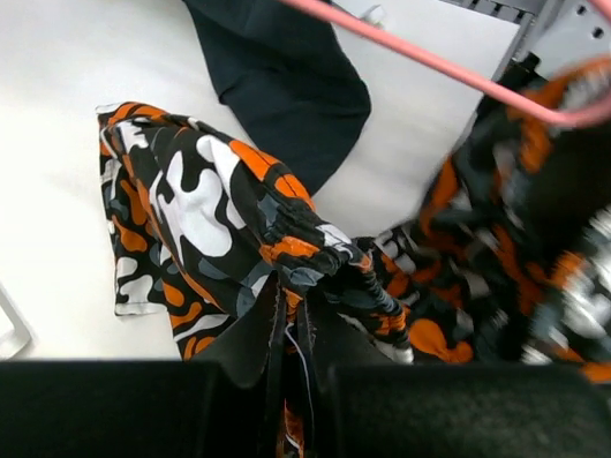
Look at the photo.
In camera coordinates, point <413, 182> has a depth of 0.450 m.
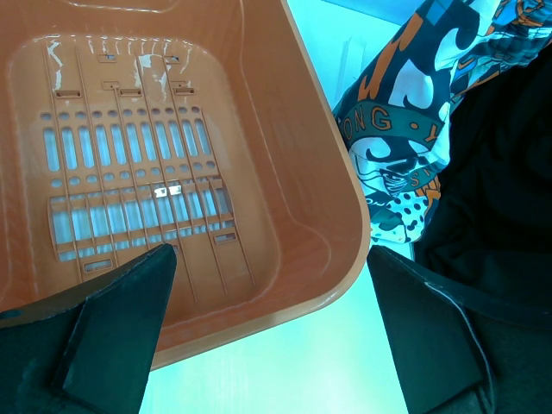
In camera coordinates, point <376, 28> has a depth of 0.654 m.
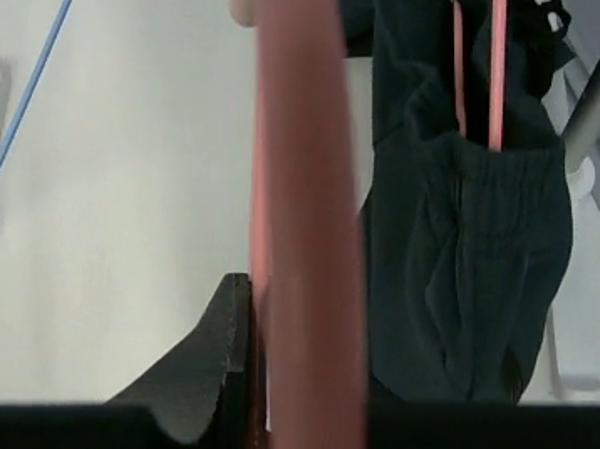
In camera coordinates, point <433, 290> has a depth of 0.248 m.
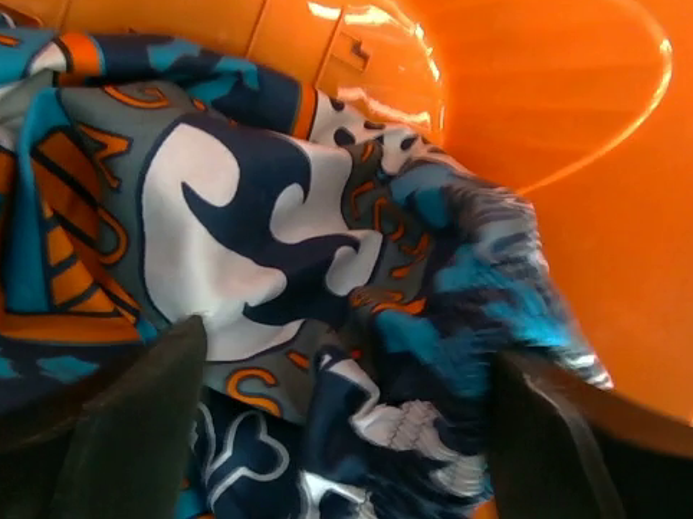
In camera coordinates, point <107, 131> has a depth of 0.153 m.
